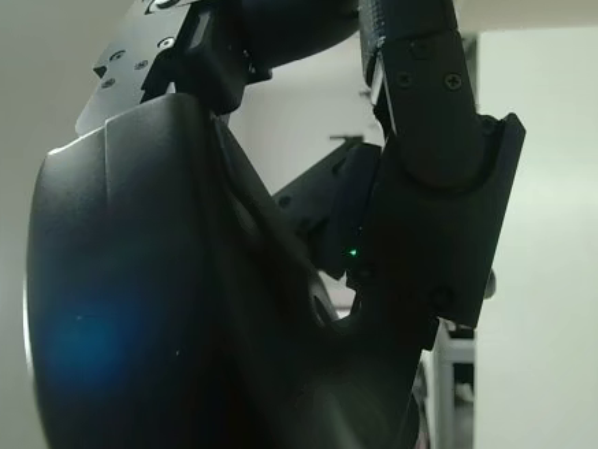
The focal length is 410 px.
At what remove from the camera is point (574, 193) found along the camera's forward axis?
0.300 meters

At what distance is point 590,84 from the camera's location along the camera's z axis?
0.263m

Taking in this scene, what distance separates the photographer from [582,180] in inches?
11.26

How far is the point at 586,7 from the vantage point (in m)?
0.108

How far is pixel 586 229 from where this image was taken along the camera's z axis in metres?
0.283

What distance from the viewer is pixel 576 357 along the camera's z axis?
12.28 inches
